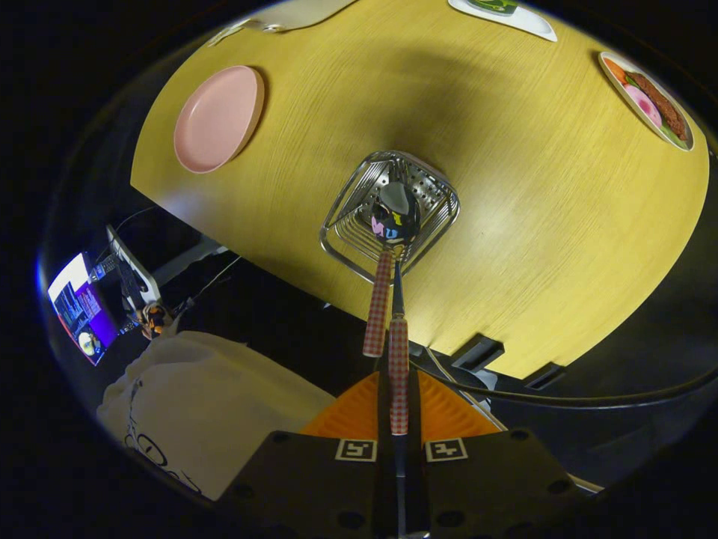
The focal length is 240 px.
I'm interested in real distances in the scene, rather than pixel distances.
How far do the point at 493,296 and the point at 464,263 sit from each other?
0.066 meters

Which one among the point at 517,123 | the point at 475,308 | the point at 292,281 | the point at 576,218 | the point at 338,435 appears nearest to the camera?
the point at 338,435

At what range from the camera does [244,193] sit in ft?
1.008

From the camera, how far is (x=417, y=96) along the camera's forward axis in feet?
0.597

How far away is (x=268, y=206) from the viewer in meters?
0.307

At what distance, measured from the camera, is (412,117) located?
196mm

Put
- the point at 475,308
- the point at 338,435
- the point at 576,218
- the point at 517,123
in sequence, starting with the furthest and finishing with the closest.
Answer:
the point at 475,308, the point at 576,218, the point at 517,123, the point at 338,435

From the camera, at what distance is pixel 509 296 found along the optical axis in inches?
10.44

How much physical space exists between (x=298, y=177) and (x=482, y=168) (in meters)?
0.205

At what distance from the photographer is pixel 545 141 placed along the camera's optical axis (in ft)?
0.521

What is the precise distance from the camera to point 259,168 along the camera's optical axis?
0.918 ft

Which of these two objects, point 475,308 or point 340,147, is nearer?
point 340,147

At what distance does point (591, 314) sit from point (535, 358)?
133 millimetres

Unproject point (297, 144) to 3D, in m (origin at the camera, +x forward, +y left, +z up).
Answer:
(0.249, 0.079, 0.167)

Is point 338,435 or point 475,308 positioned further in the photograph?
point 475,308

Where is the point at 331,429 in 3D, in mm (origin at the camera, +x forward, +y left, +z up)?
(78, 14, -72)

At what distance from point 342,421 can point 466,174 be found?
25.0cm

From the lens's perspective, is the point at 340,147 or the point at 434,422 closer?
the point at 434,422

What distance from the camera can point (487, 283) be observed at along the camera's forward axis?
0.874ft

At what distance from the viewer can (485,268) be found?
10.14 inches

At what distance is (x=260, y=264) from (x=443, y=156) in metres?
0.315

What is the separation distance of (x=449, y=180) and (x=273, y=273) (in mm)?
295

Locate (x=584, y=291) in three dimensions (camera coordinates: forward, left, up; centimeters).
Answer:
(22.0, -29.3, -3.0)
